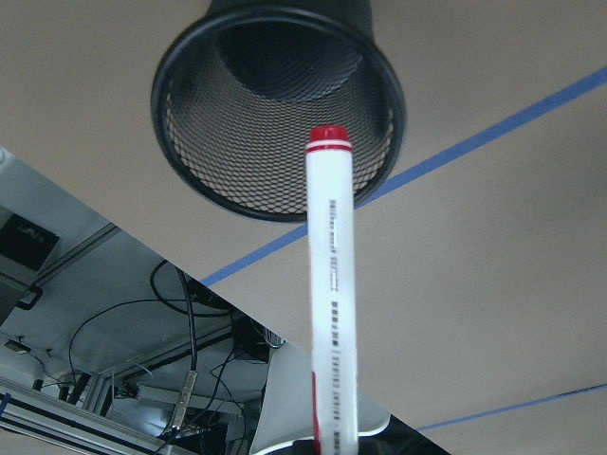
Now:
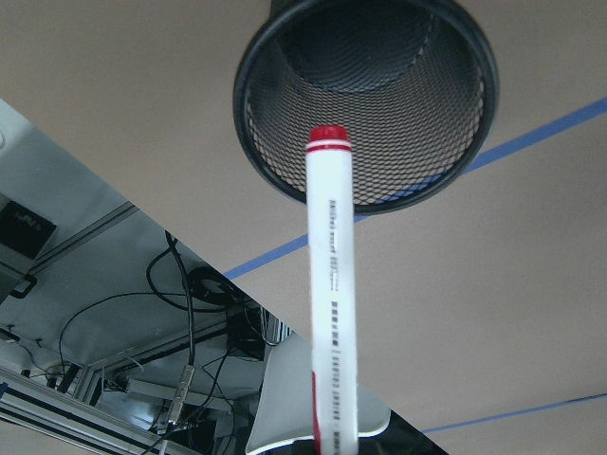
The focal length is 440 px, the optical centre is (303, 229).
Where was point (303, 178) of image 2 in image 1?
[240, 188]
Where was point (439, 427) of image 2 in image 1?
[436, 424]
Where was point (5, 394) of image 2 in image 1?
[8, 405]
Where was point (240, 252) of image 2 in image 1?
[214, 259]
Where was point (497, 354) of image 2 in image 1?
[482, 351]
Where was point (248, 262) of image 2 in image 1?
[222, 268]
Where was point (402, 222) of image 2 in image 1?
[370, 223]
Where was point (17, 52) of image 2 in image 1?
out of view
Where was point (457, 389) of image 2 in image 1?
[447, 386]
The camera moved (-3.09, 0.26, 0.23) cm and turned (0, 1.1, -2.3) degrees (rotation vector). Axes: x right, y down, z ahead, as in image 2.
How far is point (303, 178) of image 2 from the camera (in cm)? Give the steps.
Match in image 1: (240, 188)
Lens distortion: small
With the camera's turn undone = (240, 188) rotated by (0, -1.1, 2.3) degrees = (233, 185)
Shift in x = 233 − 303 = -70 px
Pixels from centre = 233 − 303 = -70 px
Depth = (focal length × move right − pixels from centre × move ahead) / shift = (440 × (-3.09) − (-70) × 0.23) / (-70) = (-1359.6 − (-16.1)) / (-70) = -1343.5 / (-70) = 19.2 cm
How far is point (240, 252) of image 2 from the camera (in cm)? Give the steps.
Match in image 1: (214, 259)
Lens distortion: small
With the camera's turn undone = (214, 259) rotated by (0, -1.1, 2.3) degrees = (204, 255)
Shift in x = 204 − 240 = -36 px
Pixels from centre = 204 − 303 = -99 px
Depth = (focal length × move right − pixels from centre × move ahead) / shift = (440 × (-3.09) − (-99) × 0.23) / (-36) = (-1359.6 − (-22.77)) / (-36) = -1336.83 / (-36) = 37.1 cm
